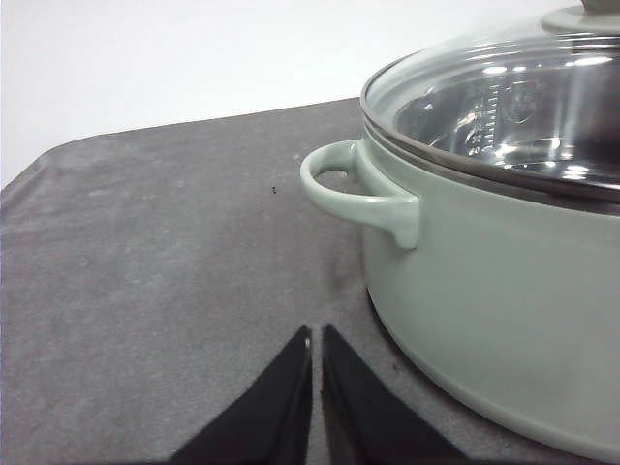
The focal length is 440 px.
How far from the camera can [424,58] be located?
11.36 inches

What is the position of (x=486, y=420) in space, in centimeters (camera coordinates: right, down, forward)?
(8.3, 9.6, 22.5)

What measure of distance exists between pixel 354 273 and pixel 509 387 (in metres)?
0.166

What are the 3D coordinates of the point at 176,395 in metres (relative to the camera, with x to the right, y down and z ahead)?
(-0.087, 0.098, 0.263)

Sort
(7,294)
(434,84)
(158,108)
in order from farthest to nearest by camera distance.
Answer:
(158,108) > (7,294) > (434,84)

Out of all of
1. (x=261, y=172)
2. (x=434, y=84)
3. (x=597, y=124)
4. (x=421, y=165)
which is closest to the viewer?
(x=421, y=165)

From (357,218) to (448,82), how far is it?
16.1cm

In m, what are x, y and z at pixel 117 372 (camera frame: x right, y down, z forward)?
(-0.131, 0.090, 0.283)

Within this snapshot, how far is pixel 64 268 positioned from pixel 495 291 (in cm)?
36.9

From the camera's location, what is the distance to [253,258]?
1.220 feet

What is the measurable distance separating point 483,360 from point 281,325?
0.150 m

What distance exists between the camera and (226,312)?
31.9 cm

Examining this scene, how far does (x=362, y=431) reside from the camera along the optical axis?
0.076 metres

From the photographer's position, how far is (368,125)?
0.214 metres

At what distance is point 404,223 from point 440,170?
0.027 m

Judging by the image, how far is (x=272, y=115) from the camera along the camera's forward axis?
0.704 meters

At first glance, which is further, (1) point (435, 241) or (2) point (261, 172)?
(2) point (261, 172)

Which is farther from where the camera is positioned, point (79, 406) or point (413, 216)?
point (79, 406)

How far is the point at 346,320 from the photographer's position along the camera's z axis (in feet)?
0.978

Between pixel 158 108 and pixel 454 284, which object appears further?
pixel 158 108

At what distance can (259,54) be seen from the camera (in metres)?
0.669

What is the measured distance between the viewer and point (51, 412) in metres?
0.263

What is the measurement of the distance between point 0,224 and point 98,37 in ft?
1.024
